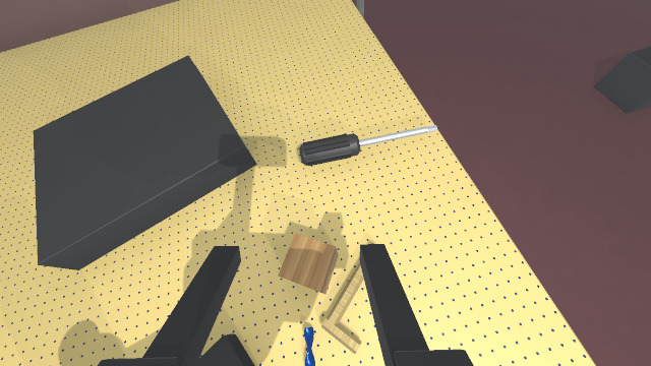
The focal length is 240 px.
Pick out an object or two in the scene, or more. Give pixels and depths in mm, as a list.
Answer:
- screwdriver (347, 145): 234 mm
- box (130, 164): 238 mm
- hex key (340, 310): 184 mm
- block (309, 263): 178 mm

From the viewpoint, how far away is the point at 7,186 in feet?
0.957

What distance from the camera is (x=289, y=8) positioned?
39.5 centimetres

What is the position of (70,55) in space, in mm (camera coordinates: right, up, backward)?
(-427, 214, -409)

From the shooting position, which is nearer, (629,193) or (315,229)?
(315,229)

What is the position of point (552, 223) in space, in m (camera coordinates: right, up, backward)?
(0.965, -0.171, -1.036)

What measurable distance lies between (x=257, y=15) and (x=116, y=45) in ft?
0.795

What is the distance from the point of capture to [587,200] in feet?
3.477

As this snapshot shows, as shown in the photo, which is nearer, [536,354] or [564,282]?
[536,354]

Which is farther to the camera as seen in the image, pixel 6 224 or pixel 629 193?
pixel 629 193

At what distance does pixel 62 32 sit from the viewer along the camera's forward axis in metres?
0.442

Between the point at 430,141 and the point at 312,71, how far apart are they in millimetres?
176

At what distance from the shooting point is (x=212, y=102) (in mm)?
265

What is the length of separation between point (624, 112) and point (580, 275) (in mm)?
932

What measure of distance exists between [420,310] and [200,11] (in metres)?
0.544

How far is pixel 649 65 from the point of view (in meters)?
1.098

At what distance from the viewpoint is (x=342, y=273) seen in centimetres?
20.3

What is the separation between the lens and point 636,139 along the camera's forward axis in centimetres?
115.9
